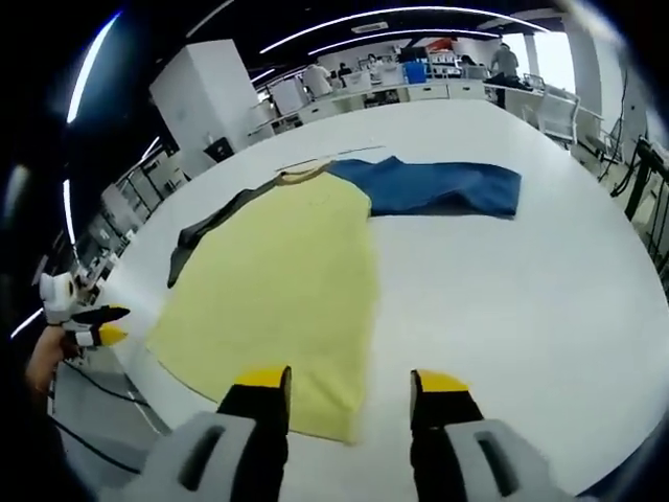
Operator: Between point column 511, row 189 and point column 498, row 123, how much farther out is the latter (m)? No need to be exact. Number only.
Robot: 0.18
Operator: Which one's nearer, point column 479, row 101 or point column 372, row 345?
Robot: point column 372, row 345
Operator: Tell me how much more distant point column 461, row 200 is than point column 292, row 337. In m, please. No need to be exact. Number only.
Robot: 0.04
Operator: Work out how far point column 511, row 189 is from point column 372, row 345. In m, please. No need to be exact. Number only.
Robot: 0.26
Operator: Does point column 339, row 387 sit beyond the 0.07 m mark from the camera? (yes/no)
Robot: Yes.
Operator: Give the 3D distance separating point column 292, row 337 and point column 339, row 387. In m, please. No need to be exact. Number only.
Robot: 0.07
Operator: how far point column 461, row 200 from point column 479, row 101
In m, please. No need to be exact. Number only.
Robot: 0.84
